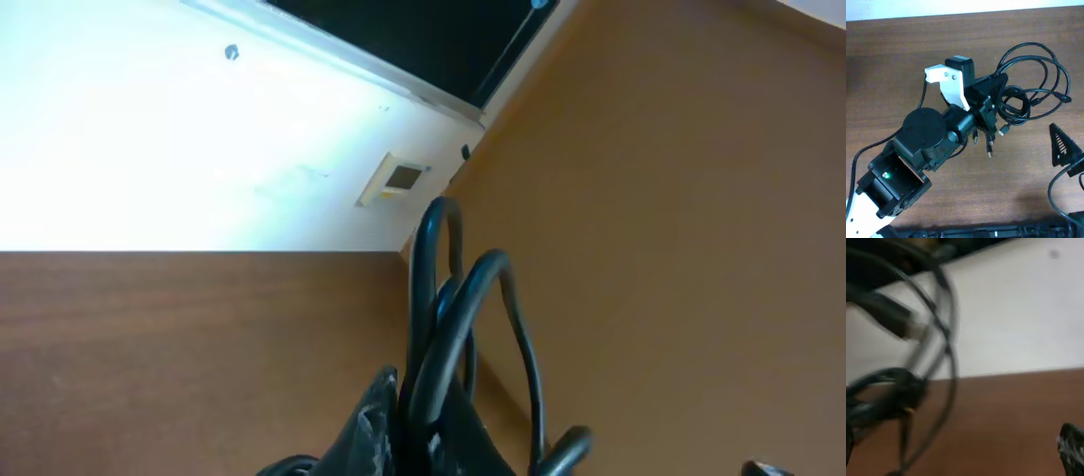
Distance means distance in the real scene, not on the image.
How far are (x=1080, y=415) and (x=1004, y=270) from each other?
0.407 meters

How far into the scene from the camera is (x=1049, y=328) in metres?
0.617

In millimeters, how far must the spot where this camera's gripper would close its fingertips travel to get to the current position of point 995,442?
450

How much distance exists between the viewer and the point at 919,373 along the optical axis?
0.882 metres

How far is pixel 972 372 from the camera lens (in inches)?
31.11

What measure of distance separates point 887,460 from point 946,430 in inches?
6.69

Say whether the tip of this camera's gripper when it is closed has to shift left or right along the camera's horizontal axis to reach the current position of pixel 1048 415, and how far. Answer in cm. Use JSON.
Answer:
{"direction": "right", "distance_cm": 20.6}

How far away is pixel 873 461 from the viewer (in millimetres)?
572

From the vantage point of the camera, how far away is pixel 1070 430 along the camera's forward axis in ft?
0.289

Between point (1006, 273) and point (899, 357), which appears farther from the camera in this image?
point (899, 357)

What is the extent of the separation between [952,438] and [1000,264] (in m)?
0.477

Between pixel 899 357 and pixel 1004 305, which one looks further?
pixel 899 357

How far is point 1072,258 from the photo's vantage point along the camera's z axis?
51.5 centimetres

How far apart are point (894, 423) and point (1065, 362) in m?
0.571

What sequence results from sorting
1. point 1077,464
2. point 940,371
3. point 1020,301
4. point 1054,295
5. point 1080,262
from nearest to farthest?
1. point 1077,464
2. point 1080,262
3. point 1054,295
4. point 1020,301
5. point 940,371

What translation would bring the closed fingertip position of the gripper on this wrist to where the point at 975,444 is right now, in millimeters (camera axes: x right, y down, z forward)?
(29, 177, 425)

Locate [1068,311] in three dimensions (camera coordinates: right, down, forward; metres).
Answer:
(0.276, -0.123, 0.579)

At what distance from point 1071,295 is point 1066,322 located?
7.4cm

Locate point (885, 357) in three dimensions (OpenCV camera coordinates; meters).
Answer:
(-0.335, 0.004, 0.897)

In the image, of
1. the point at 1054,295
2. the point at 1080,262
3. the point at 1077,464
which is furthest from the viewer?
the point at 1054,295

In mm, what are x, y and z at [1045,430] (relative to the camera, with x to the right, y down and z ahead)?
(183, 168, 494)

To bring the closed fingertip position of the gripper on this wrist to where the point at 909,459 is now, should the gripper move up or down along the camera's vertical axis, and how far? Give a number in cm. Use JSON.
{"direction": "down", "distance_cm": 22.6}

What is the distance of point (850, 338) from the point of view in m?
0.906

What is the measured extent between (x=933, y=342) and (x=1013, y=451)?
0.455 m

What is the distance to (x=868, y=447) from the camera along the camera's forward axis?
2.059 ft

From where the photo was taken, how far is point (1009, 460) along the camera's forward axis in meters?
0.457

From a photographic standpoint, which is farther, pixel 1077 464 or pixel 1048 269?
pixel 1048 269
